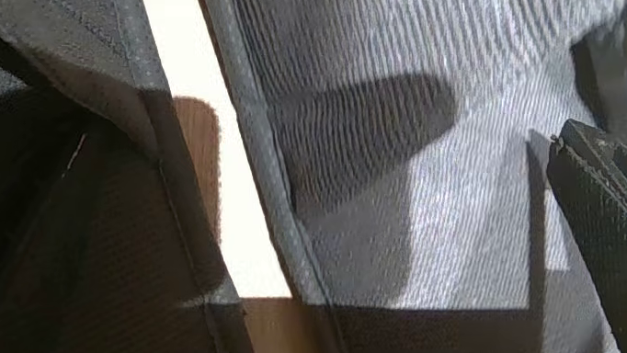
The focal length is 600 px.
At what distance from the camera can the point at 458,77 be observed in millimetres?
90

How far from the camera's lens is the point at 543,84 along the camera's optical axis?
3.92 inches

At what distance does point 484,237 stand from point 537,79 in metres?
0.027

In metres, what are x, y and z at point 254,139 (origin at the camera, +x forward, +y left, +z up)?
(0.094, 0.010, 0.006)

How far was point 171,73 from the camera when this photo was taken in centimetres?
9.2

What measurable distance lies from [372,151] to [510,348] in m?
0.042

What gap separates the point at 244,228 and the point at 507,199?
4.3 centimetres

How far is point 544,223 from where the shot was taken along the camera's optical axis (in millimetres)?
101

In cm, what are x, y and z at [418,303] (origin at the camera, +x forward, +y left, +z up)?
(9.9, -1.7, -2.1)

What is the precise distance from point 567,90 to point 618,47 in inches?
0.40

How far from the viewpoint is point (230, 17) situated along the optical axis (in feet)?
0.295

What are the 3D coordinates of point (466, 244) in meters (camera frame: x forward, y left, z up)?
(0.099, -0.025, -0.011)

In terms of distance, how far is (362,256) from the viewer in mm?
97

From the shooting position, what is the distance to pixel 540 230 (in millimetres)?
101

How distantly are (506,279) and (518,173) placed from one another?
0.018m

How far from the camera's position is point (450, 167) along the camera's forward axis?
96 millimetres

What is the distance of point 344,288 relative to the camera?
98 millimetres
